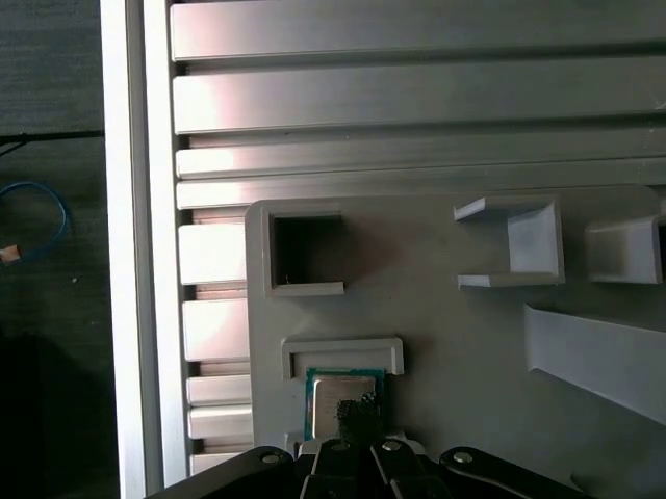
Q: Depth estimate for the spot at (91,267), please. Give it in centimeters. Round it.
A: 106 cm
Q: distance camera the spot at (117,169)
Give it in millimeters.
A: 216 mm
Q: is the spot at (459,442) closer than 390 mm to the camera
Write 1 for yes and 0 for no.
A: 1
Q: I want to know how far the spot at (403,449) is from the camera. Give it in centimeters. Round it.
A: 11 cm
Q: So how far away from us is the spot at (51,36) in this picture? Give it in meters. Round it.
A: 1.09 m
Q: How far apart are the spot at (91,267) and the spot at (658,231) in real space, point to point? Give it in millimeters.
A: 1173 mm
